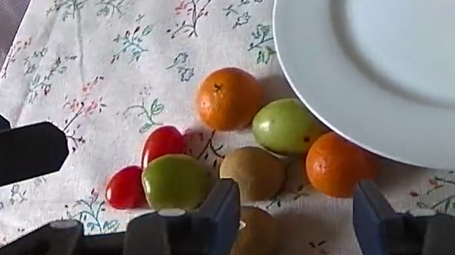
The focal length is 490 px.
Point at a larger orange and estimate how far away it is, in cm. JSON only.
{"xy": [228, 94], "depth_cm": 24.1}
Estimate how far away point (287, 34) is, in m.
0.250
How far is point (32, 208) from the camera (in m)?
0.286
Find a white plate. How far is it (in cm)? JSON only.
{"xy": [375, 47], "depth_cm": 23.9}
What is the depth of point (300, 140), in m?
0.217
